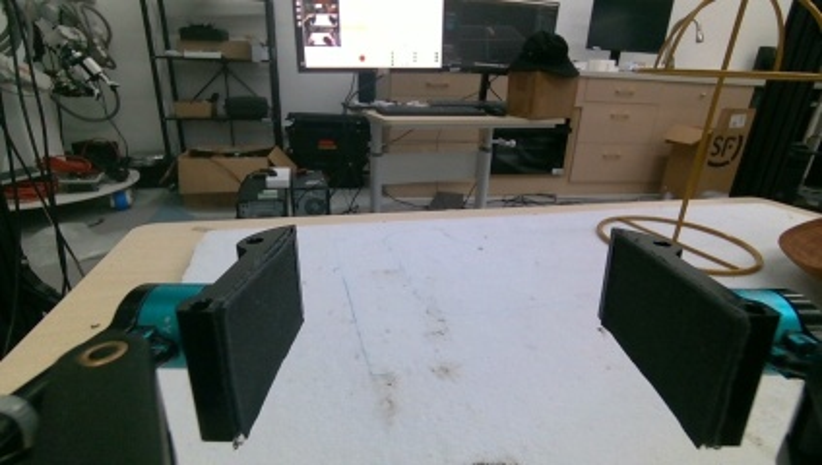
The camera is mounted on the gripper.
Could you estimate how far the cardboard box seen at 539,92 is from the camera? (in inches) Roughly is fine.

64

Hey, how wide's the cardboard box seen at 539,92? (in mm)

167

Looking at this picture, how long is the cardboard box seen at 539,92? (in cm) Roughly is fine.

27

